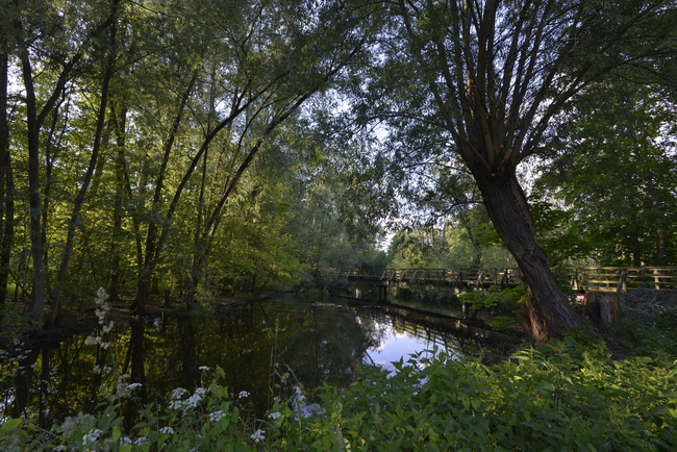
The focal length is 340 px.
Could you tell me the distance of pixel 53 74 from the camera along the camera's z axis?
1034 cm

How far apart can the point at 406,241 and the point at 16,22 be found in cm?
1013

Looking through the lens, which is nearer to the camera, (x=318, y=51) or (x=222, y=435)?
(x=222, y=435)

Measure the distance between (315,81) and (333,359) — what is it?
7.53 m

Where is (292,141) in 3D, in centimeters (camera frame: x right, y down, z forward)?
(-165, -302, 1213)

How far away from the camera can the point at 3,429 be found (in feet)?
4.18

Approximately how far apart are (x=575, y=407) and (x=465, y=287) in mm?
17721

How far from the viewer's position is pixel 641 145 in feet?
50.9

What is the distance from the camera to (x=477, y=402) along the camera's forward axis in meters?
2.20

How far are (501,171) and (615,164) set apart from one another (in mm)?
3804

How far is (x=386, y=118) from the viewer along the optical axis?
7.43 metres

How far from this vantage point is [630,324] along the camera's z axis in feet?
20.8

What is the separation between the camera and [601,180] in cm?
855

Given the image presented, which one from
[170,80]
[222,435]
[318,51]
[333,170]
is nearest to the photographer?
[222,435]

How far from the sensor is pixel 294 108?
1330 cm

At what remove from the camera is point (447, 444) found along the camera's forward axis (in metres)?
1.90

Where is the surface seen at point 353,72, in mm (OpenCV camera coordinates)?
(382, -3885, 8633)

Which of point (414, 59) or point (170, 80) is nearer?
point (414, 59)

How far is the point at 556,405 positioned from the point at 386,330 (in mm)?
13870

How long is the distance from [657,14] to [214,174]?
1631cm

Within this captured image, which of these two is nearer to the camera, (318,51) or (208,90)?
(318,51)

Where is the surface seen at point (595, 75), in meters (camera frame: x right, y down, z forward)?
(4.83, -2.83, 6.42)

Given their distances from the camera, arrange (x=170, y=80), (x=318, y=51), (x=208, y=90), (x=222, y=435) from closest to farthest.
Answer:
1. (x=222, y=435)
2. (x=318, y=51)
3. (x=170, y=80)
4. (x=208, y=90)
